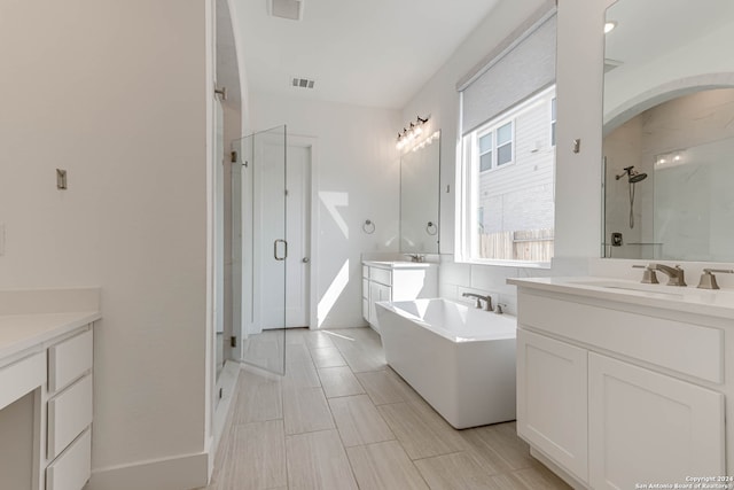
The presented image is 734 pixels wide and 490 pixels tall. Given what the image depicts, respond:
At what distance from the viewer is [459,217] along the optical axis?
3.21m

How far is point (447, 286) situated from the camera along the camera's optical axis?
3.33 m

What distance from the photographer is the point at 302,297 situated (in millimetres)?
4230

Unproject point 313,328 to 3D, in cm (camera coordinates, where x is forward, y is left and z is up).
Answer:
(419, 68, -106)

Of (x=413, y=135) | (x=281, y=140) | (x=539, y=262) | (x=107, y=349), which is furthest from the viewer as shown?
(x=413, y=135)

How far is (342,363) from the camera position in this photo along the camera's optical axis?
3025 mm

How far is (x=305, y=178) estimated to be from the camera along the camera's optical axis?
4246 mm

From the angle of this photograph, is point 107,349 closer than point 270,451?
Yes

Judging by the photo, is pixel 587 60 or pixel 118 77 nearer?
pixel 118 77

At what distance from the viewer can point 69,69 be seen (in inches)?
53.0

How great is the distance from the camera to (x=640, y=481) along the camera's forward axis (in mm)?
1081

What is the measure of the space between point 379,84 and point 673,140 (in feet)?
9.82

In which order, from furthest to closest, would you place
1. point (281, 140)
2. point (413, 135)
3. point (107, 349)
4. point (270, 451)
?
1. point (413, 135)
2. point (281, 140)
3. point (270, 451)
4. point (107, 349)

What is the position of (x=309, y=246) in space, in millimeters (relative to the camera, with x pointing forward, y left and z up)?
(4234, 744, -15)

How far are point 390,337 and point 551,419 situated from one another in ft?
4.93

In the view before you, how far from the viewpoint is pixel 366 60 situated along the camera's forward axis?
3.34m

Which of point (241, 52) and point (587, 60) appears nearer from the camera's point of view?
point (587, 60)

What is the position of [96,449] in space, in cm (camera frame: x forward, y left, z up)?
(136, 112, -84)

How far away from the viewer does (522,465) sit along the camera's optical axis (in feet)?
5.20

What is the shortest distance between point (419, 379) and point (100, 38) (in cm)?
251

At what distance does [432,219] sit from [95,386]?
307 cm

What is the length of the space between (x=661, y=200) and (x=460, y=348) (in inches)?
47.8

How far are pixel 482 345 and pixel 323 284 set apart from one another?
8.69 feet
